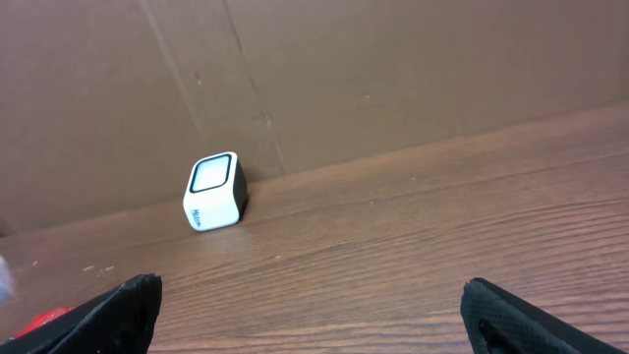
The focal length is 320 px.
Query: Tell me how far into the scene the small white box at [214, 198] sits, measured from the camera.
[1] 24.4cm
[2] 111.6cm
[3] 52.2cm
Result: 3
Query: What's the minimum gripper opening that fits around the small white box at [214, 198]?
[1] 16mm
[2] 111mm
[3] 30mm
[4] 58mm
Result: 2
